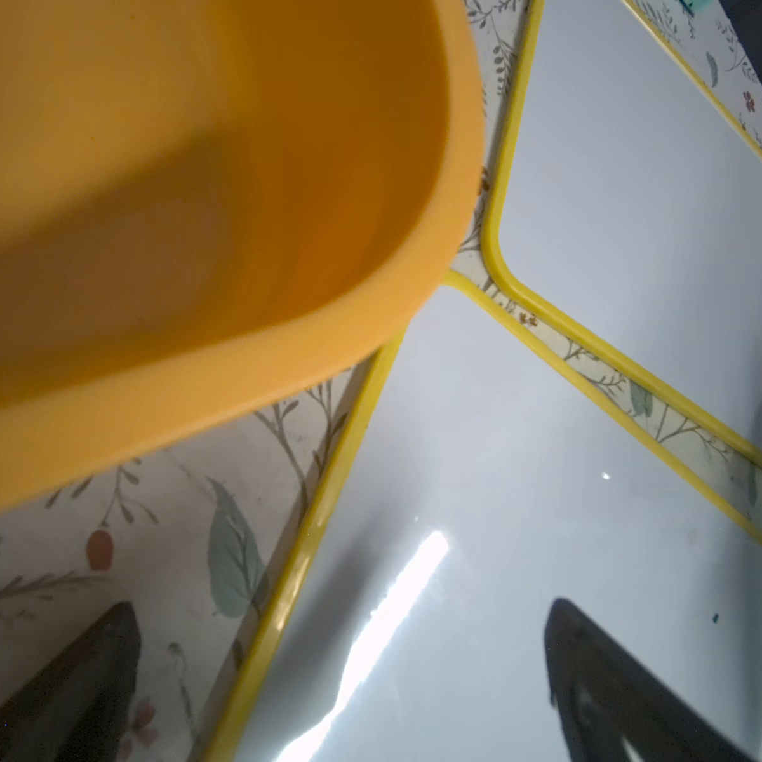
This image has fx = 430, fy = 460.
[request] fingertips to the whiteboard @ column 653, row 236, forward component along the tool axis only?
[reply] Roughly 171 millimeters.
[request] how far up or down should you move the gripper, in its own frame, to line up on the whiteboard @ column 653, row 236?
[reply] 50 millimeters up.
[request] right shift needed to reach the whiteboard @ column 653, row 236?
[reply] Yes.
